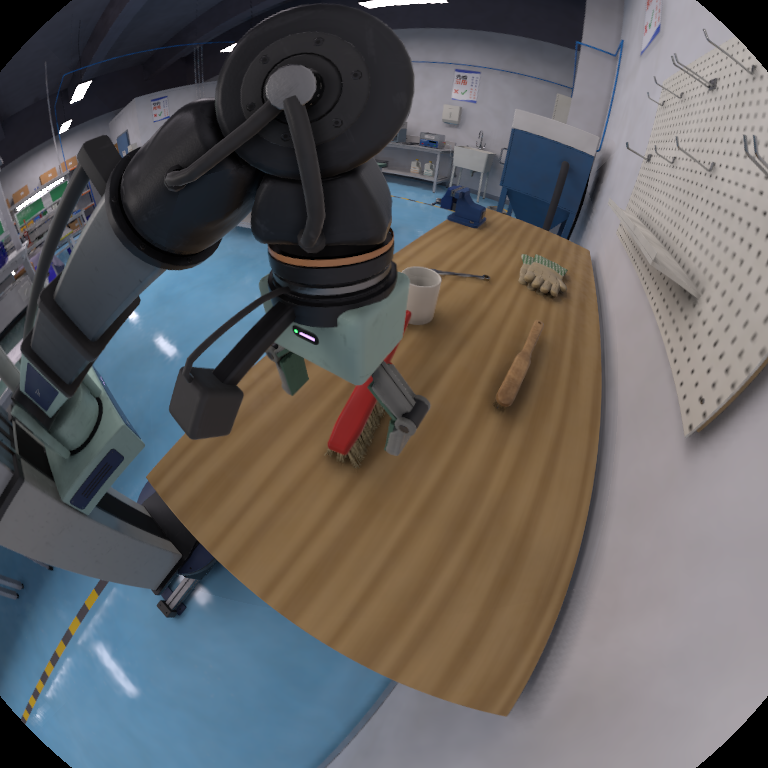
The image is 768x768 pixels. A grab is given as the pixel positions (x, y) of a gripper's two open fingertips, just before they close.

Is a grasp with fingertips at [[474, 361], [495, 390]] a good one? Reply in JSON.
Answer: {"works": false, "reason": "finger_hits_object"}

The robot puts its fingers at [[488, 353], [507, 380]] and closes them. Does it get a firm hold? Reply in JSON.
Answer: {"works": false, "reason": "finger_hits_object"}

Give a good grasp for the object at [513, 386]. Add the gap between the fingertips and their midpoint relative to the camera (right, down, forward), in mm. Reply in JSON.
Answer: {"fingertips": [[509, 359], [531, 371]], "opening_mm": 50, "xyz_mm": [262, -35, 532]}

